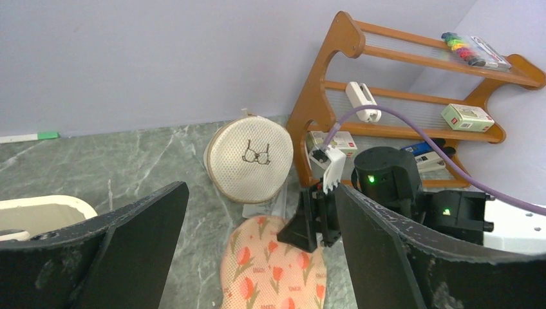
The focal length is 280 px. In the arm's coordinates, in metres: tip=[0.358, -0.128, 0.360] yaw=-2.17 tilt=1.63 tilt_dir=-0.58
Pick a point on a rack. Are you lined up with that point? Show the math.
Rack: pixel (355, 38)
Going straight down, the gripper lands: below the picture
Offset right in the picture ≈ 0.148 m
Offset up in the picture ≈ 0.348 m
Picture right, in the arm's axes = (cos(yaw), sin(yaw)) = (cos(-2.17), sin(-2.17)) = (-0.564, -0.826)
Picture up, in the arm's axes = (-sin(yaw), cos(yaw)) = (0.826, -0.564)
Move = offset right * picture right + offset up * picture up = 0.148 * (-0.564, -0.826) + 0.348 * (0.826, -0.564) = (0.204, -0.319) m
Target = tip + move = (0.358, -0.128) + (0.204, -0.319) = (0.562, -0.447) m
Length of the move = sqrt(0.204^2 + (-0.319)^2) = 0.379 m
Lined up (within 0.02 m)? 0.379 >= 0.02, so no
